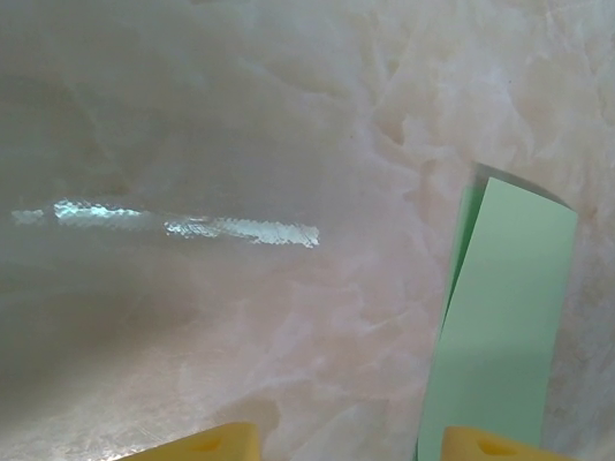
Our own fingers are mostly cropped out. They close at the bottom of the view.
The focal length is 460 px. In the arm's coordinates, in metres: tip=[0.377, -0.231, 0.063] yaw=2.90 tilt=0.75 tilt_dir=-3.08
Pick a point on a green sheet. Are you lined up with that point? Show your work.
Green sheet: at (511, 256)
Spot straight below the gripper: (241, 370)
Error right in the picture: about 0.132 m
Error up in the picture: about 0.017 m
Picture right, in the arm's axes = (cos(yaw), sin(yaw)) = (cos(2.90), sin(2.90)) = (-0.971, 0.239)
Picture up, in the arm's axes = (-sin(yaw), cos(yaw)) = (-0.239, -0.971)
Move = error right * picture right + error up * picture up = 0.132 * (-0.971, 0.239) + 0.017 * (-0.239, -0.971) = (-0.132, 0.015) m
Target = tip + move = (0.377, -0.231) + (-0.132, 0.015) = (0.245, -0.216) m
Distance to move = sqrt((-0.132)^2 + 0.015^2) = 0.133 m
Lined up (within 0.02 m)? 0.133 >= 0.02, so no
